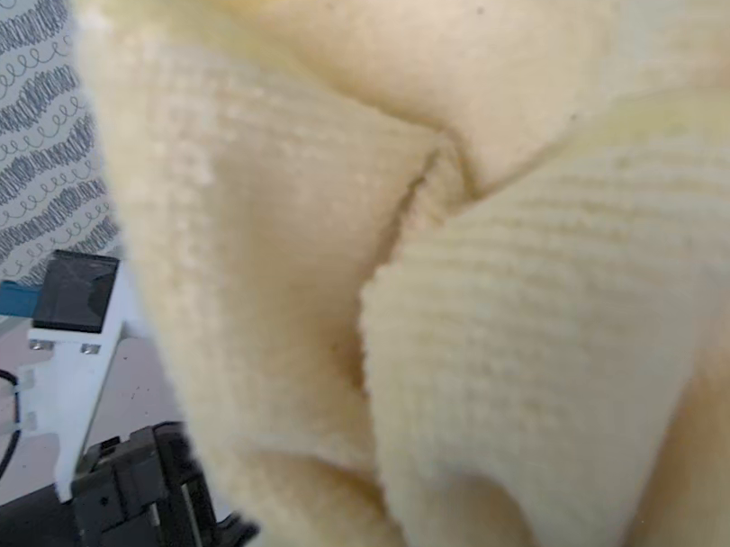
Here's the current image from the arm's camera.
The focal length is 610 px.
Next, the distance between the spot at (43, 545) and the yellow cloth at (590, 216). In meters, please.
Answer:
Approximately 0.268m.
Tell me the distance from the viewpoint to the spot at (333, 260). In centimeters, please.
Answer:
I'd say 7.1cm.
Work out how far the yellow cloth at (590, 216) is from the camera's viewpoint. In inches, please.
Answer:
That's 2.0in.
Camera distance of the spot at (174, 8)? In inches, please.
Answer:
Close to 2.4in.
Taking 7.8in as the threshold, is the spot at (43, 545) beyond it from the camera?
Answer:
Yes.
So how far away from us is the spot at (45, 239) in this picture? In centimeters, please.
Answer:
It's 78.5cm away.
